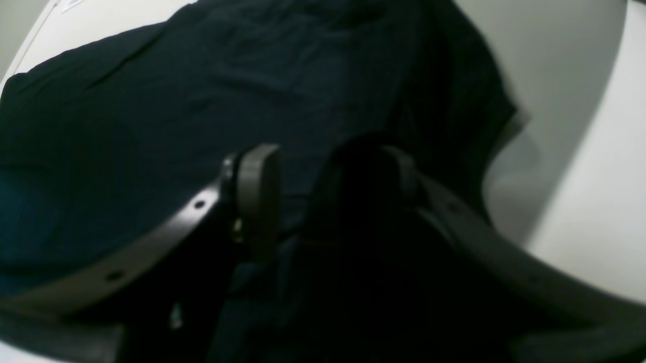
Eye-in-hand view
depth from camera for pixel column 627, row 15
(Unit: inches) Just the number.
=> 6.5
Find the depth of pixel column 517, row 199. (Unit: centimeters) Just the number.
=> 15.2
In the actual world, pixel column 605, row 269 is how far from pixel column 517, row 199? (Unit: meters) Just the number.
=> 0.048
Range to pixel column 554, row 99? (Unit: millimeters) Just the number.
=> 164
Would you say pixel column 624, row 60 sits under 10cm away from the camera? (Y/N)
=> N
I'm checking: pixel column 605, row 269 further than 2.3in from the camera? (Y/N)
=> Y
